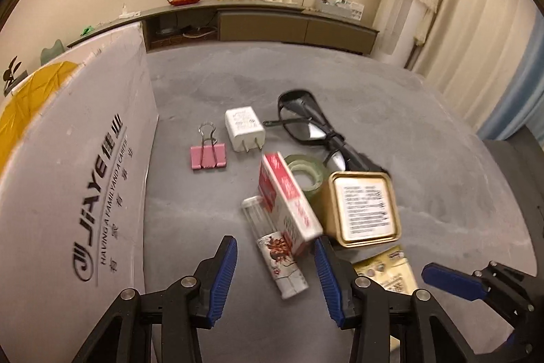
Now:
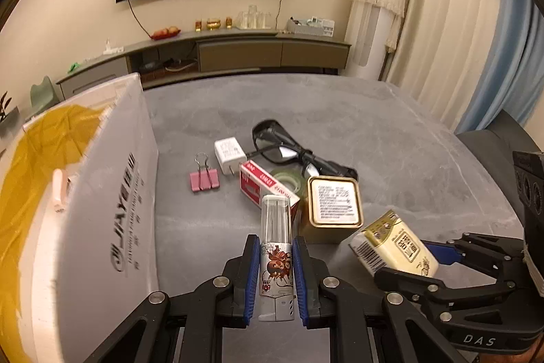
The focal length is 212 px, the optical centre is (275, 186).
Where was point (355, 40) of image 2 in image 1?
[383, 27]
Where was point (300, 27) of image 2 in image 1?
[328, 6]
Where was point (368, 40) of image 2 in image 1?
[397, 29]
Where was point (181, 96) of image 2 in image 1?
[193, 59]
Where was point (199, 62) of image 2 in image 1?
[219, 30]
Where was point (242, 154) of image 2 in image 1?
[259, 128]
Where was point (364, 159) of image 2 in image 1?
[397, 153]
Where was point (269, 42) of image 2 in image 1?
[295, 17]
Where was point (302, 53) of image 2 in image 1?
[328, 33]
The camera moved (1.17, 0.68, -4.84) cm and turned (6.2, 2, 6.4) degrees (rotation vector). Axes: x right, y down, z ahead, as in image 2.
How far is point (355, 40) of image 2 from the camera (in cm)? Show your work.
Same point in image 1: (383, 27)
Lens distortion: too large to triangulate
Depth by eye ≈ 137.0 cm
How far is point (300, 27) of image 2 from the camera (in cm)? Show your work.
Same point in image 1: (328, 6)
Lens distortion: too large to triangulate
Depth by eye ≈ 136.3 cm
